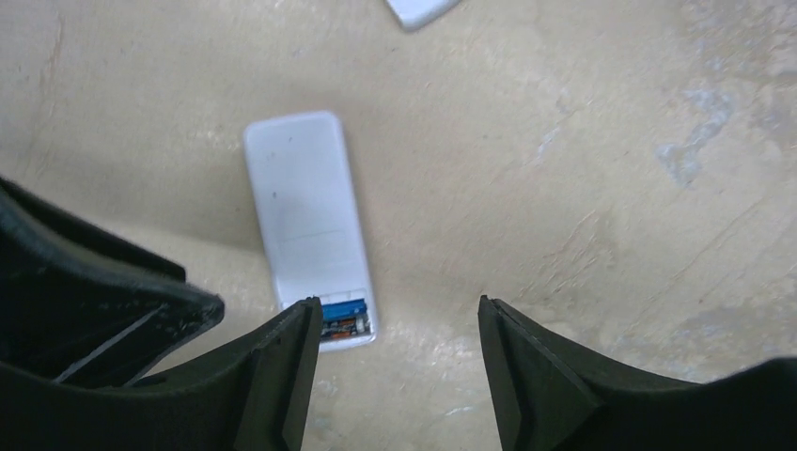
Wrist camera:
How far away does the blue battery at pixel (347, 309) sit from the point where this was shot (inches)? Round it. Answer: ~9 inches.
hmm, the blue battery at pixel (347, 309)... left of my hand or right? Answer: Left.
